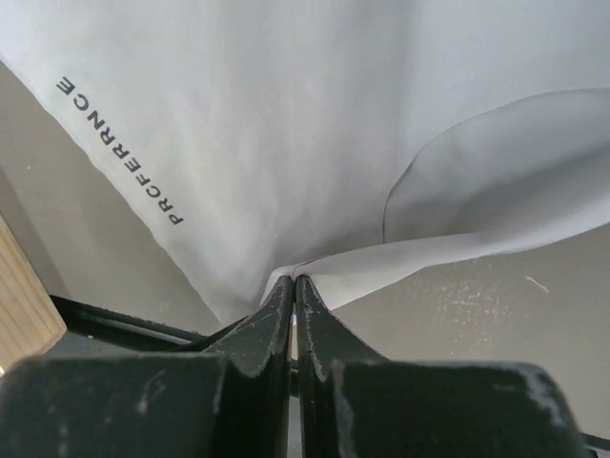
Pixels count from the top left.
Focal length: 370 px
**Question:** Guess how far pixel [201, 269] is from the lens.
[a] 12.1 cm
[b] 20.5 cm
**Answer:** b

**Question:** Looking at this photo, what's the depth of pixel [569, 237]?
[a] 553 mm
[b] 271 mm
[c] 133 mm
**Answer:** c

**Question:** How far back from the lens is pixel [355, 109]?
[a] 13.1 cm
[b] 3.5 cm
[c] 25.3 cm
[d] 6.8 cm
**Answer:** a

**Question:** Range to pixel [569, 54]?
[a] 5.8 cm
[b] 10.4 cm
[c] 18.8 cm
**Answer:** b

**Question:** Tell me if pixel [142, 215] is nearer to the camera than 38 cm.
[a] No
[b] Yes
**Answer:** b

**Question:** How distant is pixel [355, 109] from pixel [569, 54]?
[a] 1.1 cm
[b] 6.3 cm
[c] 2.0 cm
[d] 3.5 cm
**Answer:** b

